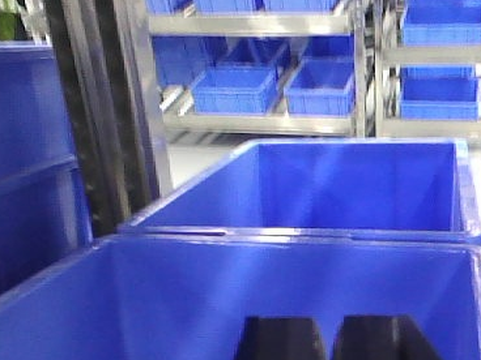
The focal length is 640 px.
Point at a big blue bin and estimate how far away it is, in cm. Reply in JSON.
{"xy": [358, 189], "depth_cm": 103.0}
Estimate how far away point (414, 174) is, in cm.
100.6
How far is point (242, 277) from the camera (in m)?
0.583
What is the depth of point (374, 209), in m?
1.037
